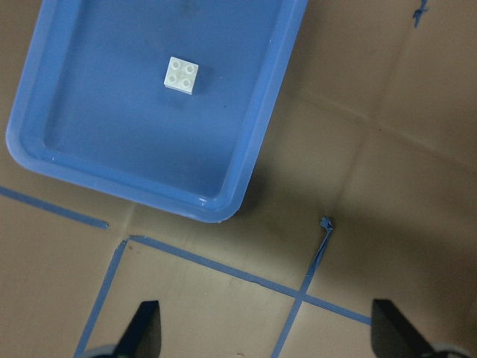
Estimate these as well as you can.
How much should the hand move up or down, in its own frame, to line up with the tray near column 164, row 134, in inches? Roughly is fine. The gripper should go 3 inches up.
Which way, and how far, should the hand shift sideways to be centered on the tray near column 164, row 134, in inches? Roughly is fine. About 4 inches to the left.
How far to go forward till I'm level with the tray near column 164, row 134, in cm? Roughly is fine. Something like 27 centimetres.
